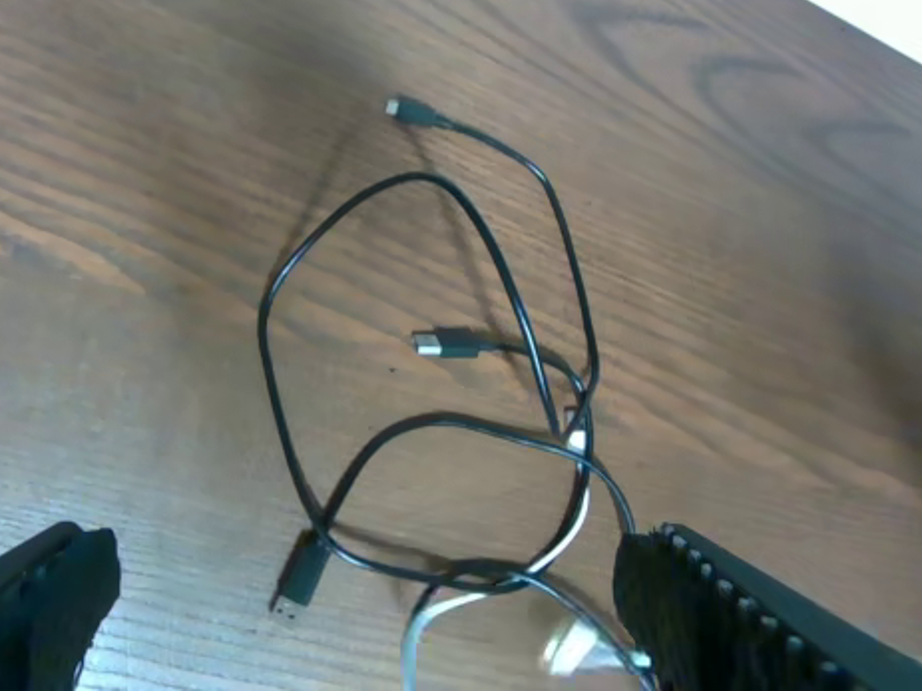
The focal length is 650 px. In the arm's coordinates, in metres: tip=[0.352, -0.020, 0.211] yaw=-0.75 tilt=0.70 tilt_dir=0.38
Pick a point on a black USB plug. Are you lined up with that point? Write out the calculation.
Black USB plug: pixel (309, 558)
Going straight down, the gripper lands at: (209, 478)
Error right in the picture ≈ 0.047 m
Error up in the picture ≈ -0.038 m
Picture right, in the arm's axes = (cos(yaw), sin(yaw)) = (cos(-0.75), sin(-0.75)) = (0.732, -0.682)
Picture up, in the arm's axes = (-sin(yaw), cos(yaw)) = (0.682, 0.732)
Move = error right · picture right + error up · picture up = 0.047 · (0.732, -0.682) + (-0.038) · (0.682, 0.732) = (0.008, -0.060) m
Goal = tip + move = (0.352, -0.020) + (0.008, -0.060) = (0.360, -0.080) m
Distance to move = √(0.008² + (-0.060)²) = 0.061 m
Lined up (within 0.02 m)? 0.061 ≥ 0.02, so no
